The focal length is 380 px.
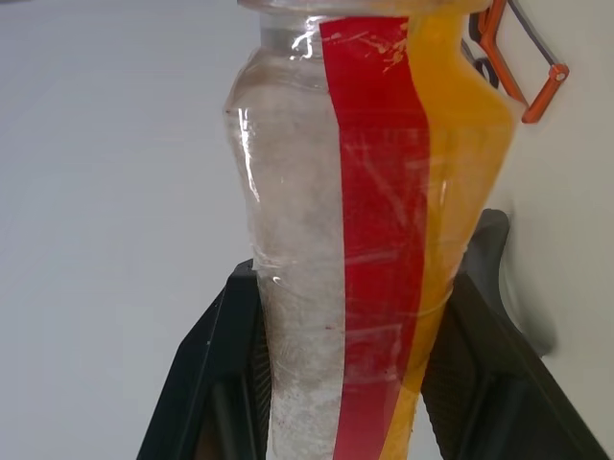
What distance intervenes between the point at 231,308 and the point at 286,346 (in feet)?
0.045

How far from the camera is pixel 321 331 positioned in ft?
0.225

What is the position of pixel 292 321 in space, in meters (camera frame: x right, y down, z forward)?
(-0.003, 0.016, 0.070)

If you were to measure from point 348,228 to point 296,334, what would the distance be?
0.024 metres

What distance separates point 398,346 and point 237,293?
3.1 cm

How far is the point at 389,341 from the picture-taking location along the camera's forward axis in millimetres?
68

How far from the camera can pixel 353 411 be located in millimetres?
76

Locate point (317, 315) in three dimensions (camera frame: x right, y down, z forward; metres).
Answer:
(0.002, 0.015, 0.068)

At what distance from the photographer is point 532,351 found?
63mm

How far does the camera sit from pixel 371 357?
0.230 feet

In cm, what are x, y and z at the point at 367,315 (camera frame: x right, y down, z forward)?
(1.1, 1.4, 6.6)

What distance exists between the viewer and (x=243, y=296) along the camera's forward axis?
0.069m

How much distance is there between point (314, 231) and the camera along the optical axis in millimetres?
62

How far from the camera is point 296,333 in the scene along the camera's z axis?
0.070 m

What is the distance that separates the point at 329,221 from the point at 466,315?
28 millimetres

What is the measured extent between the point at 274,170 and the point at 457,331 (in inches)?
1.56

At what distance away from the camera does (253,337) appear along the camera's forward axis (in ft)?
0.209
